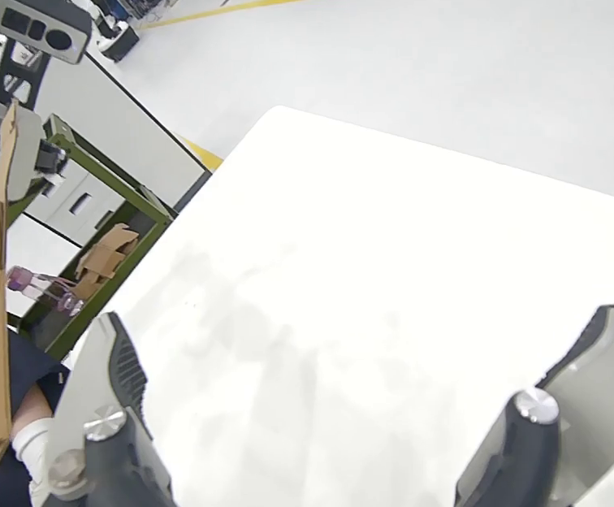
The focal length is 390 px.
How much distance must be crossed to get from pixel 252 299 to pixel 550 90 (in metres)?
1.277

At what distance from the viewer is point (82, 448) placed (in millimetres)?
78

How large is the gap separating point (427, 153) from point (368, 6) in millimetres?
2265

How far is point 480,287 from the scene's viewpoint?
33.4cm

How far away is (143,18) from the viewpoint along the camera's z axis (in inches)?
192.21

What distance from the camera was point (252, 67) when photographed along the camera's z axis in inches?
103.70

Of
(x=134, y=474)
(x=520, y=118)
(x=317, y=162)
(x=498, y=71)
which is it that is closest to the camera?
(x=134, y=474)

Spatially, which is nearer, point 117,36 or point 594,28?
point 594,28

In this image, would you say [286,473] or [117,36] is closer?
[286,473]

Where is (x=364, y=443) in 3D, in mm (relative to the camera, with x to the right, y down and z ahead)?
(47, 164, 318)

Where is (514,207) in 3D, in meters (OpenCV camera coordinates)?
(0.196, -0.045, 0.355)

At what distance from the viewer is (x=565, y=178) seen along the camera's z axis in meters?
1.020

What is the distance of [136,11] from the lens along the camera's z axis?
15.716 feet

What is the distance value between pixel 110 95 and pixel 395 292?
159.7 cm

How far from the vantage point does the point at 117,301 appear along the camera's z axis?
0.703 meters

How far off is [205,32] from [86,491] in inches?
165.48

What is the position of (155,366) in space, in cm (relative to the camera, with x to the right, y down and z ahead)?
(-21.5, 15.8, 54.0)

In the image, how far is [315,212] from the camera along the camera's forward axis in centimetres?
52.3

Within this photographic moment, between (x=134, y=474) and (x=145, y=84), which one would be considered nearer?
(x=134, y=474)

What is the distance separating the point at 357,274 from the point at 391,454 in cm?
19.1

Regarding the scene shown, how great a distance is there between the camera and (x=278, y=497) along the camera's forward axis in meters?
0.336

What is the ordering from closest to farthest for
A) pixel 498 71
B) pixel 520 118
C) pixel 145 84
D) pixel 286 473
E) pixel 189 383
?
pixel 286 473, pixel 189 383, pixel 520 118, pixel 498 71, pixel 145 84

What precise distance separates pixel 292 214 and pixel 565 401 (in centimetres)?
49.3
